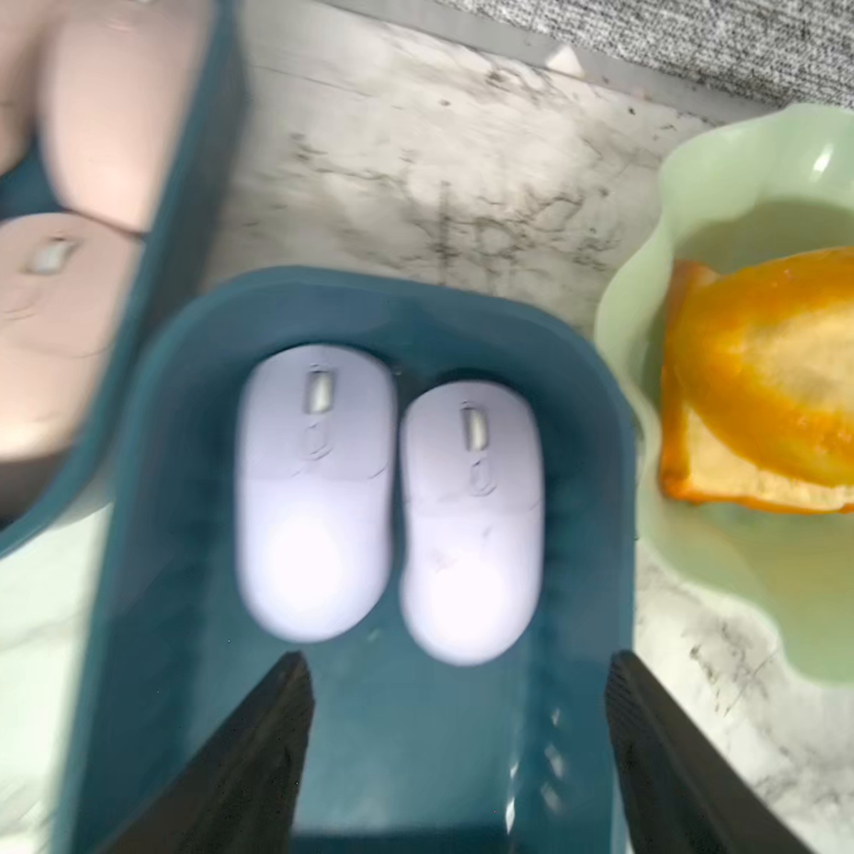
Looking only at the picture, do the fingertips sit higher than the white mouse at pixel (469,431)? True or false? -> False.
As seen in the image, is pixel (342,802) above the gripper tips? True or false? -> False.
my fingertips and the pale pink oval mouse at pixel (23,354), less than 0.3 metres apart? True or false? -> True.
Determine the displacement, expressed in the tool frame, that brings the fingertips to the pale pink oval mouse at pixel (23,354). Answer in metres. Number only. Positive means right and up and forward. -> -0.156, 0.032, 0.094
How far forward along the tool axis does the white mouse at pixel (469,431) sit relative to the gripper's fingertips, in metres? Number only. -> 0.106
